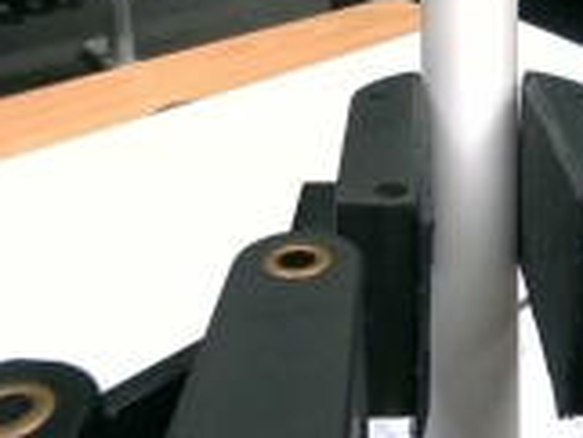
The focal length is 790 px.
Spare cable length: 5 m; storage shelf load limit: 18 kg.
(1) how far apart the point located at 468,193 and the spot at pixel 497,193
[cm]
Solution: About 0.4 centimeters
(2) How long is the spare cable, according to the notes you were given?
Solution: The spare cable is 5 m long.
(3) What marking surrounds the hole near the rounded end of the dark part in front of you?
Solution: A brass-coloured ring surrounds the hole.
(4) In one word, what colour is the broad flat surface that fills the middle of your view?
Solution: White
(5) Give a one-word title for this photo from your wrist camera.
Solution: Gripper
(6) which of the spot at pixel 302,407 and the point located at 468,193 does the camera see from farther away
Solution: The point located at 468,193
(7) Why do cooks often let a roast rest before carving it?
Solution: Resting helps the meat hold on to its juices when it is cut.
